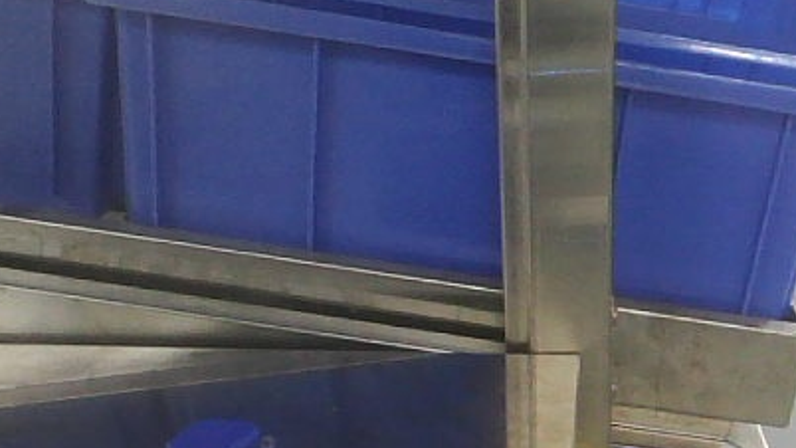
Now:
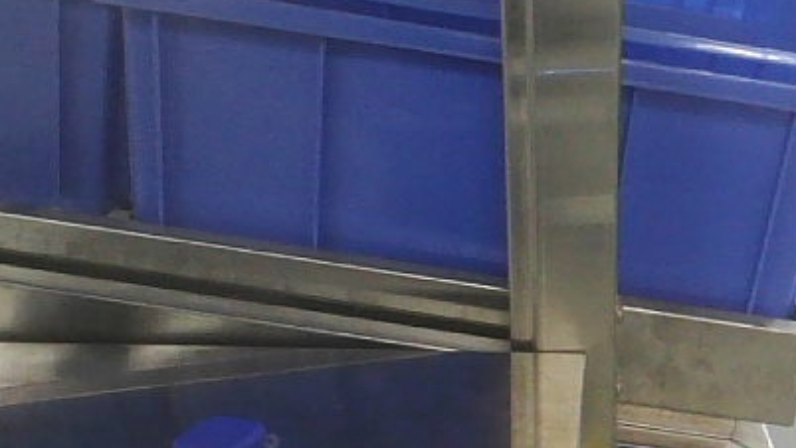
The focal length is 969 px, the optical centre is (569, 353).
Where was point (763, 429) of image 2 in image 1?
[758, 430]
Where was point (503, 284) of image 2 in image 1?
[498, 285]
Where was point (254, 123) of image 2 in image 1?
[248, 125]
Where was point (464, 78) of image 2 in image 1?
[458, 79]
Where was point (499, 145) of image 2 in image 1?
[494, 147]
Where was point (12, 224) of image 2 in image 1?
[7, 227]
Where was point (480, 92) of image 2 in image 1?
[474, 93]
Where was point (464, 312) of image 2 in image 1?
[458, 313]
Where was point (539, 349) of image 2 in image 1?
[534, 351]
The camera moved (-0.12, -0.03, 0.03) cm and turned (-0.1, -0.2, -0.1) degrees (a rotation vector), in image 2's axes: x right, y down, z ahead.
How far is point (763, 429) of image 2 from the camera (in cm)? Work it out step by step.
Same point in image 1: (758, 430)
Lens distortion: small
Without the rotation = (758, 430) rotated by (0.1, 0.2, 0.1) degrees = (761, 429)
Parallax in x = 761 - 763 = -2 px, too small to triangulate
Estimated depth ~ 67.9 cm
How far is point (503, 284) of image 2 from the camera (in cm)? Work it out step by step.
Same point in image 1: (498, 285)
Lens distortion: small
Without the rotation = (498, 285) rotated by (0.1, 0.2, 0.1) degrees = (502, 283)
Parallax in x = 502 - 503 = -1 px, too small to triangulate
Estimated depth ~ 59.8 cm
